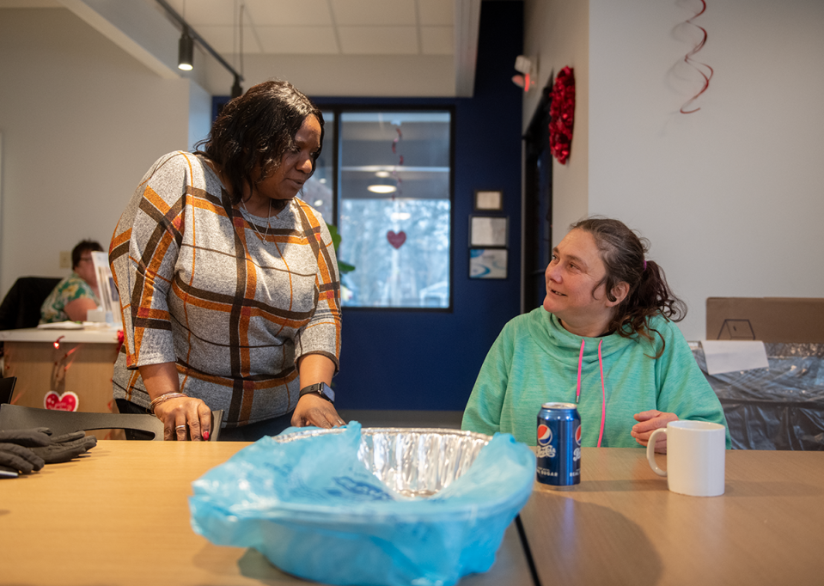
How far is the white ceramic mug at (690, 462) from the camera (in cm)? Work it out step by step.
Endpoints: (646, 457), (724, 457)
Actual size: about 10.7 cm
Size in pixels = 724 - 646 = 78 px
Focal length: about 610 px
Depth = focal length * actual size / size in pixels = 610 * 10.7 / 78 = 83.7 cm
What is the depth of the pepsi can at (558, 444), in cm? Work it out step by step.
Endpoints: (559, 402), (557, 485)
Actual size: about 11.7 cm
Size in pixels = sqrt((559 - 557)^2 + (485 - 402)^2) = 83 px
Depth = focal length * actual size / size in pixels = 610 * 11.7 / 83 = 86.0 cm
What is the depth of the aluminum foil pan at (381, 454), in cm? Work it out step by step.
Endpoints: (271, 438), (492, 438)
Actual size: about 31.0 cm
Size in pixels = 492 - 271 = 221 px
Depth = focal length * actual size / size in pixels = 610 * 31.0 / 221 = 85.6 cm
